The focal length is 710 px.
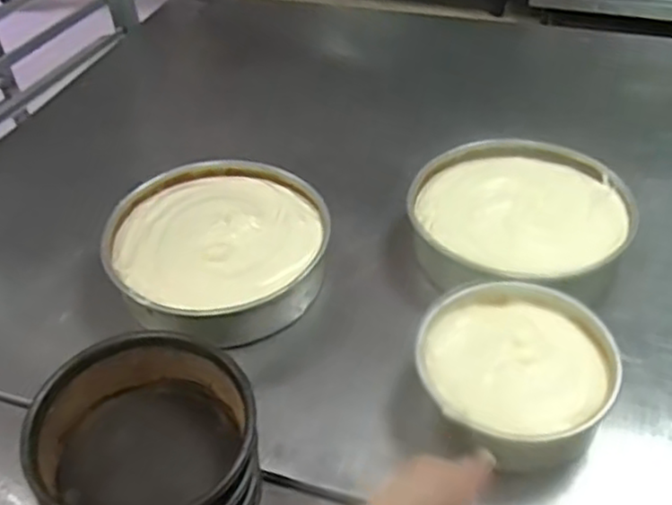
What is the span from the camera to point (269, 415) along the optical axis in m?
0.706

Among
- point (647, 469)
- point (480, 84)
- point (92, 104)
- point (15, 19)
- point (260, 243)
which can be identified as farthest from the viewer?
point (15, 19)

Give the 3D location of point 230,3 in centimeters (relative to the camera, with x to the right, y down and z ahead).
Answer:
(-23.1, -54.5, 153.9)

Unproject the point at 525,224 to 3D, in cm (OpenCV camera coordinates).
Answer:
(22.5, -3.4, 83.6)

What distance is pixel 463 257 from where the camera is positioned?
80.9 centimetres

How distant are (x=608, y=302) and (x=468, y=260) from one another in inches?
6.52

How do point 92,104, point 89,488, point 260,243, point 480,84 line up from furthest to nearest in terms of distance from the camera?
point 480,84, point 92,104, point 260,243, point 89,488

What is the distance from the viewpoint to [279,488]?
695mm

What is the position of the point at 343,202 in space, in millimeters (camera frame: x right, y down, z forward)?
(10, -68, 952)

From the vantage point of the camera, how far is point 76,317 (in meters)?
0.863

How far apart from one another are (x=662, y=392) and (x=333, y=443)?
1.111ft

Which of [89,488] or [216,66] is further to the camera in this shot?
[216,66]

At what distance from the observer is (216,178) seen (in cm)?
93.8

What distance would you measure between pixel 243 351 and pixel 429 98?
72.1cm

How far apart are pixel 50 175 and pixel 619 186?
2.987 ft

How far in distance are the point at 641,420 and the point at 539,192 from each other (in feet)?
0.994

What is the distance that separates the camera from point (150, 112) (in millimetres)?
1347

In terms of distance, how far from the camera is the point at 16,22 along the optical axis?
1767 mm

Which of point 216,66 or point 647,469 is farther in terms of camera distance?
point 216,66

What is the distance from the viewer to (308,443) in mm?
680

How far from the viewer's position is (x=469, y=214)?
2.808 ft

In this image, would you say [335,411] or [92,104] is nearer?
[335,411]

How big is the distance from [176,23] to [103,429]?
109.4cm
